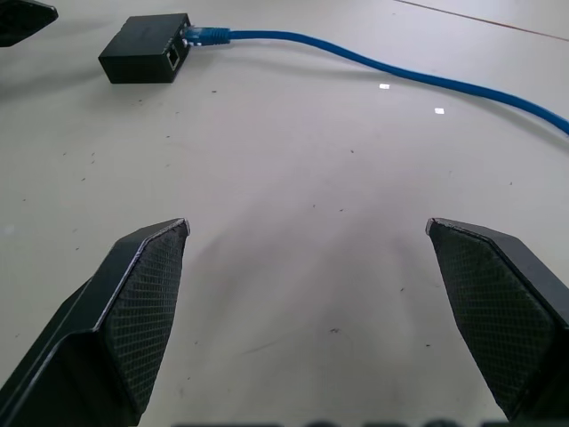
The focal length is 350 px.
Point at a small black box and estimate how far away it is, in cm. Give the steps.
Pixel: (147, 52)
Endpoints: (104, 50), (188, 47)
Size in the image = √((188 − 104)² + (50 − 47)²) = 84 px
Physical size ≈ 5.2 cm
Distance from the camera = focal length × physical size ÷ size in the image = 350 × 5.2 ÷ 84 = 21.7 cm
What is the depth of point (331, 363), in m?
0.11
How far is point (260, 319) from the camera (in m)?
0.12
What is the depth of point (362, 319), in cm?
11.5
